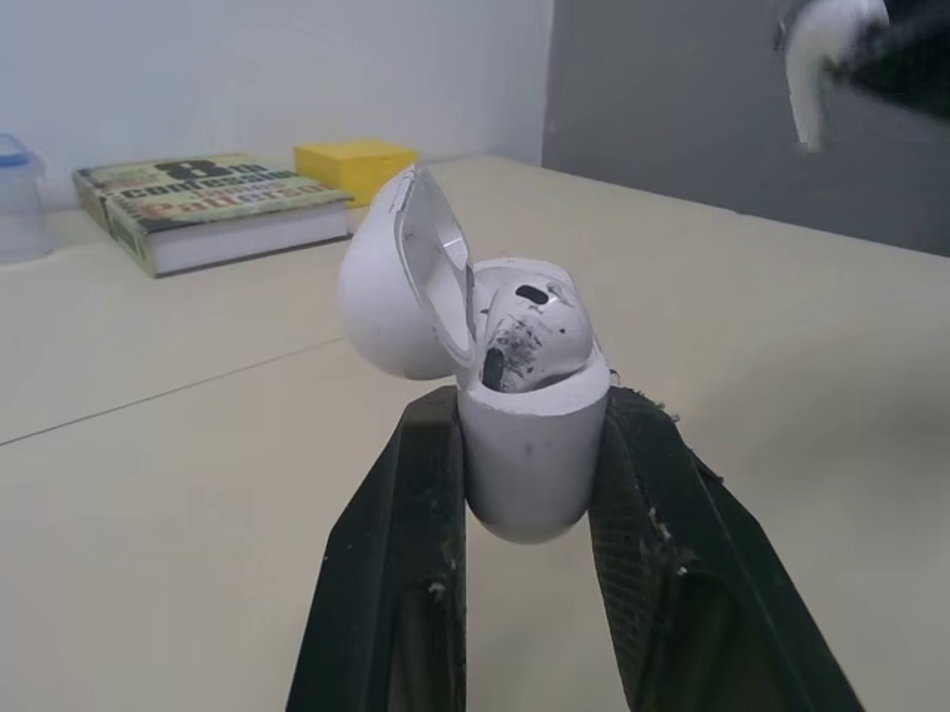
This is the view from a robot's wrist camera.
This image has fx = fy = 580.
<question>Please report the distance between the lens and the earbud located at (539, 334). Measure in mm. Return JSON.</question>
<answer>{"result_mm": 72}</answer>
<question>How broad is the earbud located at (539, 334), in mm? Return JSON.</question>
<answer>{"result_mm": 14}</answer>
